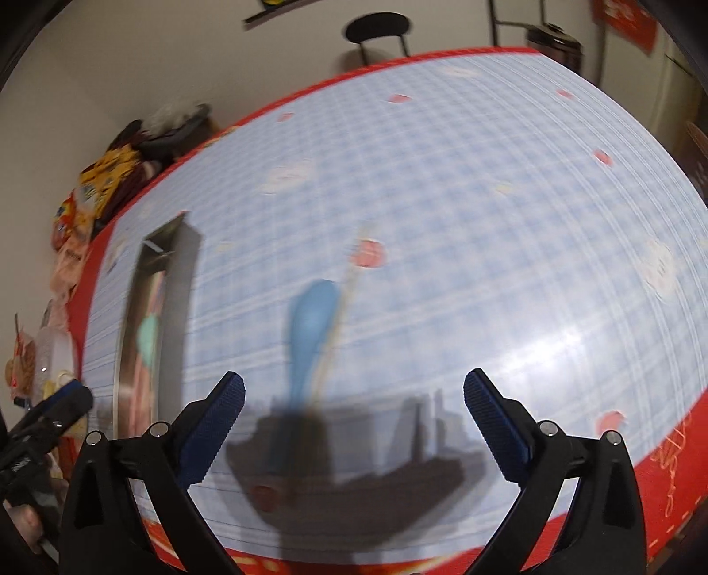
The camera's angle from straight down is 30°.
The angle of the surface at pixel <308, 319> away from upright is 85°.
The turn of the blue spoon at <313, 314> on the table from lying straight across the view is 77°.
